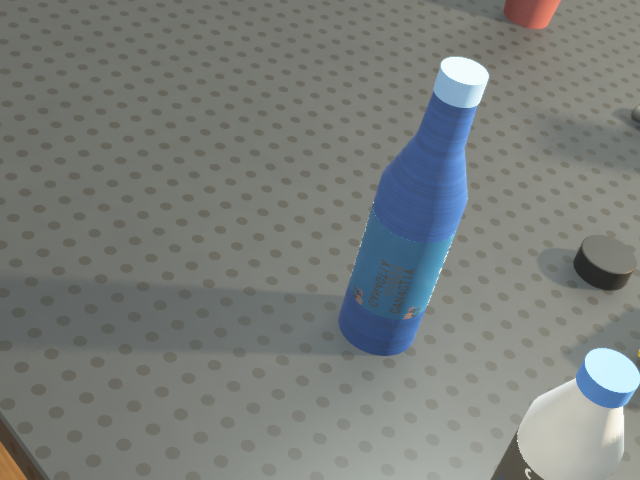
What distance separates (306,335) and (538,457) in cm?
23.5

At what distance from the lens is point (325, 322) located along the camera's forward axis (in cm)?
74.7

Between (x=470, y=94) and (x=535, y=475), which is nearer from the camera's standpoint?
(x=535, y=475)

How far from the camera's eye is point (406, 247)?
661 mm

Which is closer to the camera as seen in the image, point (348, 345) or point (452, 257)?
point (348, 345)

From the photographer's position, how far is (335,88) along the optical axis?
987mm

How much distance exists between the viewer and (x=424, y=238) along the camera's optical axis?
0.655m

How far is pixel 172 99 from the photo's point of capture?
3.014 feet

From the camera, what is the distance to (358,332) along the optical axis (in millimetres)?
725

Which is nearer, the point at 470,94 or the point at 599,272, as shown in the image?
the point at 470,94

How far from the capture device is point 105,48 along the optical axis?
959 mm

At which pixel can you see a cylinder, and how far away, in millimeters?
[604, 262], 832 millimeters

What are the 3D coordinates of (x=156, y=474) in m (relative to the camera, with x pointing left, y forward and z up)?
(0.102, 0.621, -0.147)

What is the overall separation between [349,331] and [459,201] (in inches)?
5.63

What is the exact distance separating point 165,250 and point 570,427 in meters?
0.362

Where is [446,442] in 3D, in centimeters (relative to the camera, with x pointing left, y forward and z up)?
(-8.7, 68.5, -14.0)

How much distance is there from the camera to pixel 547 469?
1.776ft

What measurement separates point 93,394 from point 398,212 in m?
0.235
